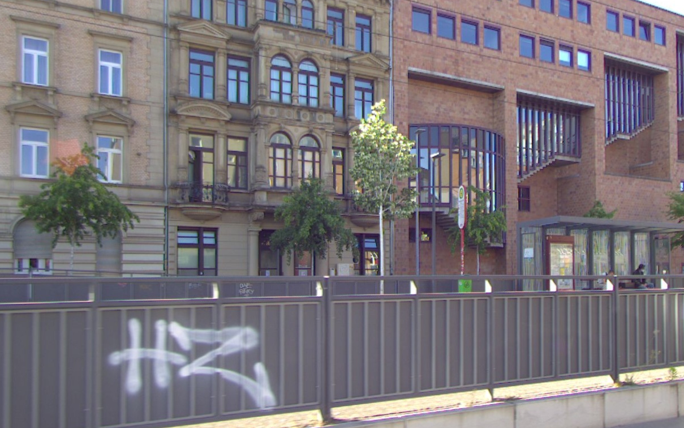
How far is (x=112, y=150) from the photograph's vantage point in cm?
2615

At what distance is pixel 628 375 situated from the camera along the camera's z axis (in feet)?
16.5

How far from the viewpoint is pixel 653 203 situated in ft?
139

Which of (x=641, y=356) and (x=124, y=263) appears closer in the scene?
(x=641, y=356)

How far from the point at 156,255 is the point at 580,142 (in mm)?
30761

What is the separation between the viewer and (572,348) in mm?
4710

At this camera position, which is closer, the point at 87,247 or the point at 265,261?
the point at 87,247

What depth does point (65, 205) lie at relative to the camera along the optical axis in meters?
21.6

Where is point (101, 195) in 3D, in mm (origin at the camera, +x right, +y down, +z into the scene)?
(-9280, -649, 21999)

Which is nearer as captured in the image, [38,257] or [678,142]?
[38,257]

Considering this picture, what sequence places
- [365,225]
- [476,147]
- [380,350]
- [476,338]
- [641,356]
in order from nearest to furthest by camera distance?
[380,350] < [476,338] < [641,356] < [365,225] < [476,147]

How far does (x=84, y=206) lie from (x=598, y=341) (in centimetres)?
2192

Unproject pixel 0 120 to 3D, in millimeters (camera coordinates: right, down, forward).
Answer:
(-14303, -3710, 24249)

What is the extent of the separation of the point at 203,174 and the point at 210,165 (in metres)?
1.59

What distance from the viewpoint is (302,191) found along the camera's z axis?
25.6m

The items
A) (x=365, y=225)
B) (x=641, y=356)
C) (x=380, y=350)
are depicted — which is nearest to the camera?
(x=380, y=350)

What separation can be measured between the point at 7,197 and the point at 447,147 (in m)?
22.3

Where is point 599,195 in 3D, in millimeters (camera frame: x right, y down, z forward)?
(18653, -1258, 39896)

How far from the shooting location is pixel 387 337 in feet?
12.8

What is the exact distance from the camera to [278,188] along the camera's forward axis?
1106 inches

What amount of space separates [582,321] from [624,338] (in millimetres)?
572

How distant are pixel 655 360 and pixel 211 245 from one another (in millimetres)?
24650

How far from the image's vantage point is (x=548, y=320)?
461 cm
